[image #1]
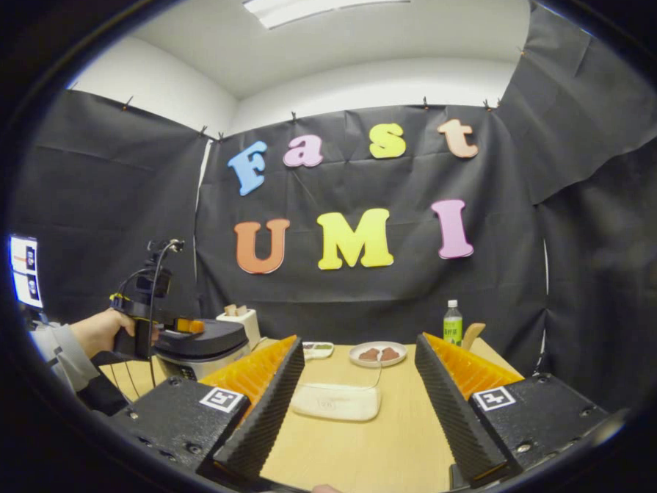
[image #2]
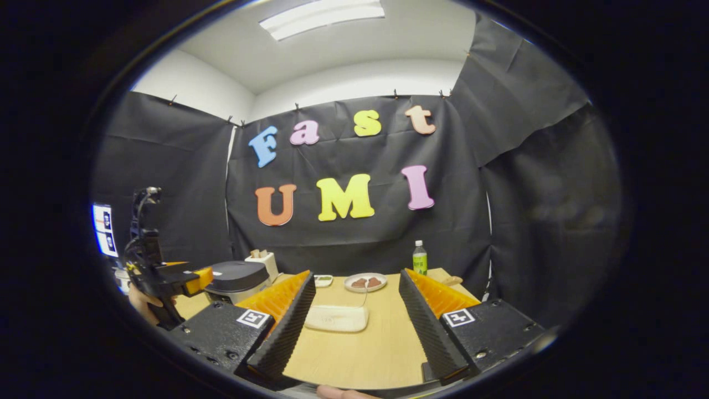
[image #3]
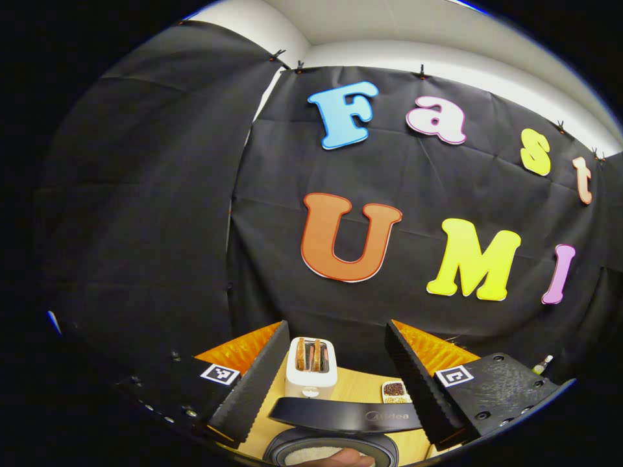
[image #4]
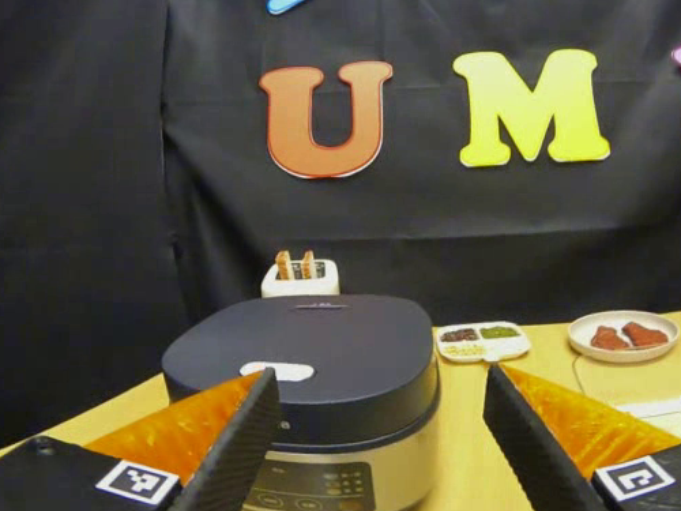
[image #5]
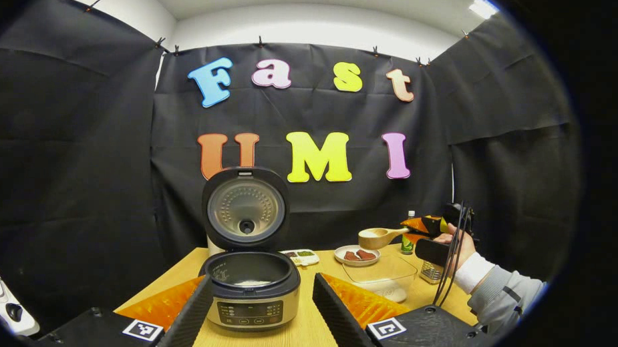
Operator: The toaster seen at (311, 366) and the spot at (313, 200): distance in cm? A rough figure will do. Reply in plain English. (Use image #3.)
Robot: The estimated distance from the spot at (313, 200) to the toaster seen at (311, 366) is 54cm.
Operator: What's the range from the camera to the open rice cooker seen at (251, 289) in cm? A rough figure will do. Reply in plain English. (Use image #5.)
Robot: The open rice cooker seen at (251, 289) lies at roughly 33cm from the camera.
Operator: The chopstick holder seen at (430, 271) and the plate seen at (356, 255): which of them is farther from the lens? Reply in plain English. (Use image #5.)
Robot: As for the chopstick holder seen at (430, 271) and the plate seen at (356, 255), the farther away is the plate.
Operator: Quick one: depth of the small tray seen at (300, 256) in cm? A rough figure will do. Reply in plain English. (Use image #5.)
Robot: Seen from the camera, the small tray seen at (300, 256) lies at a depth of 82cm.
